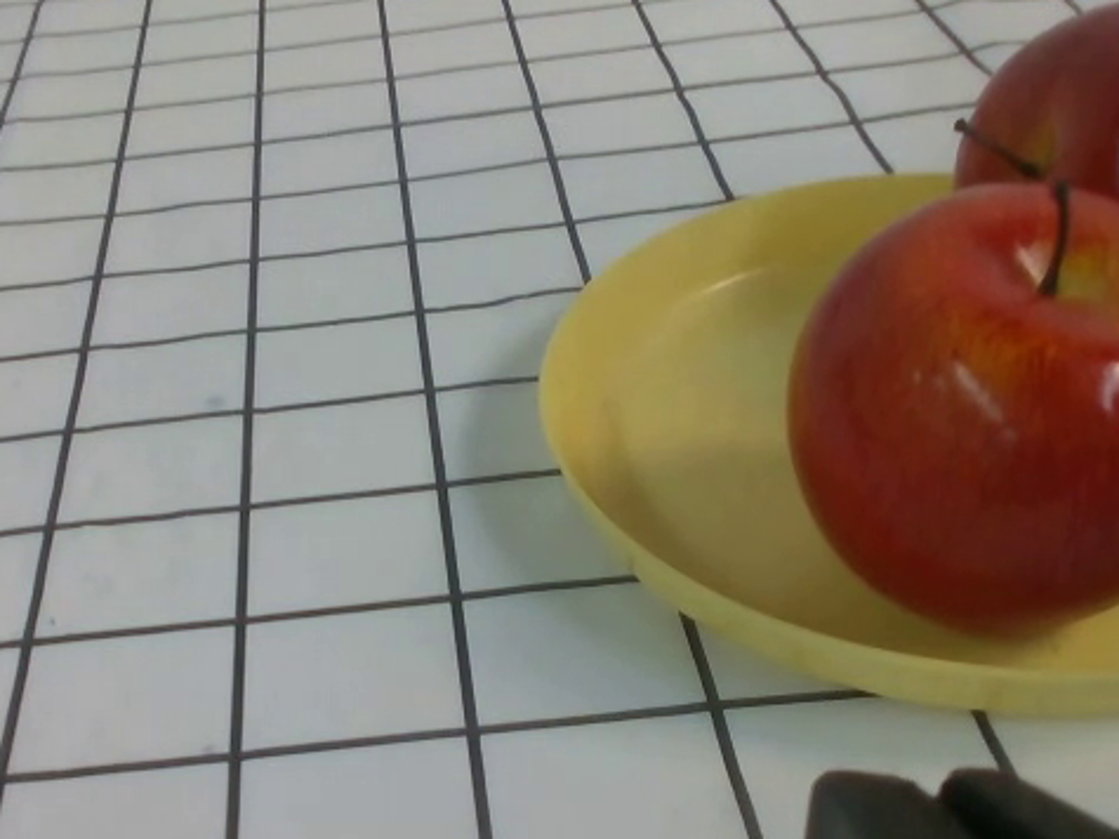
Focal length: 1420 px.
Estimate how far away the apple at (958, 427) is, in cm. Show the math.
Physical size ~ 8.0 cm
Endpoints: (958, 194), (958, 630)
Apparent size = 630 - 194 = 436 px
Depth = focal length * physical size / apparent size = 1420 * 8.0 / 436 = 26.1 cm
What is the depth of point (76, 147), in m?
0.51
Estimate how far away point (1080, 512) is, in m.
0.24
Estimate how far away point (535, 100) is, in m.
0.49
